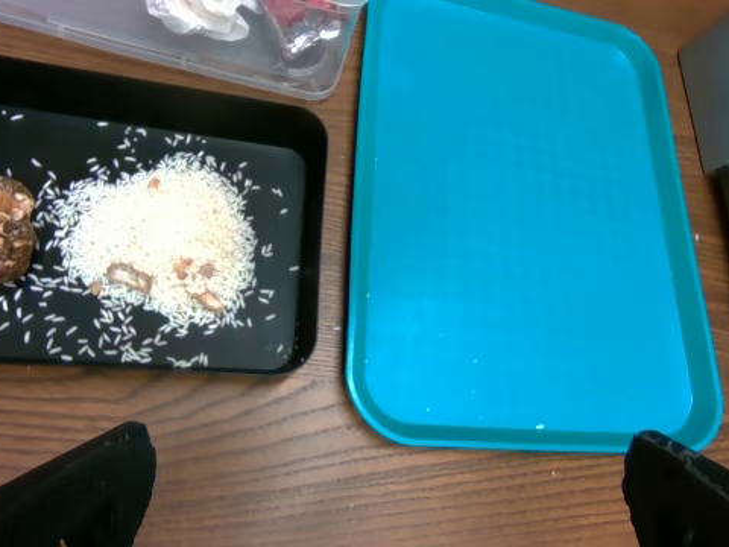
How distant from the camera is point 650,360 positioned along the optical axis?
0.386m

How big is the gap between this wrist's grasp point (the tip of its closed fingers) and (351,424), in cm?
23.8

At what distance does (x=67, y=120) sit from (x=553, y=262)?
37.2cm

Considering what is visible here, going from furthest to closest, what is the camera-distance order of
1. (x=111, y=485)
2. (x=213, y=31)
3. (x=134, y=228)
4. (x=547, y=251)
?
1. (x=547, y=251)
2. (x=213, y=31)
3. (x=134, y=228)
4. (x=111, y=485)

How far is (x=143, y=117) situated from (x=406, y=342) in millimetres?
240

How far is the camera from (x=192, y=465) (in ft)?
0.973

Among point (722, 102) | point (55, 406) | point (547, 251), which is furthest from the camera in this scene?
point (722, 102)

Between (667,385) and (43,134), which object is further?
(667,385)

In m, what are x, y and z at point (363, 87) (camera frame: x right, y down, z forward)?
(0.000, -0.148, 0.394)

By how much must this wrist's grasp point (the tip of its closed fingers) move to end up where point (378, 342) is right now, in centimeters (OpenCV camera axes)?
(0.6, 1.4, 24.7)

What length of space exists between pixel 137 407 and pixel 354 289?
0.151m

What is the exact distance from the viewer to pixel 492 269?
381mm

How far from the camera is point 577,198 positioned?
1.381 ft

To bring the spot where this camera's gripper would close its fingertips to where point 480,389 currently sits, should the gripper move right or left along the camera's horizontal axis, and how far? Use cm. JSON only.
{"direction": "right", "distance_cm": 7.9}

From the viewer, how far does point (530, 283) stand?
1.260ft

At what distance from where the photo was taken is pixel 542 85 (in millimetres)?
454

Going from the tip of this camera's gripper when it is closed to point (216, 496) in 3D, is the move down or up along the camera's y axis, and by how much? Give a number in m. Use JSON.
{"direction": "down", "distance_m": 0.097}

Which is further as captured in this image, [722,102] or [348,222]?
[722,102]

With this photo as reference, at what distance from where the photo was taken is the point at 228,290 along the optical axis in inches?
12.98

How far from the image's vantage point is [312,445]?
31.4 cm

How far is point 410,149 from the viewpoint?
1.309 feet

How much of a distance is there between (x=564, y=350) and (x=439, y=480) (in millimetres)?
139

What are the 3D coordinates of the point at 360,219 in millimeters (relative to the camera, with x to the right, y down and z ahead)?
(-2, -39, 362)

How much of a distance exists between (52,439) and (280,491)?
5.19 inches

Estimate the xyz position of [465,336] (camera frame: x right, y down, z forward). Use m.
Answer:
(0.074, 0.046, 0.358)

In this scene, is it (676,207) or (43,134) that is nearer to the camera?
(43,134)

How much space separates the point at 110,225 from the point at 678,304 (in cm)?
44.6
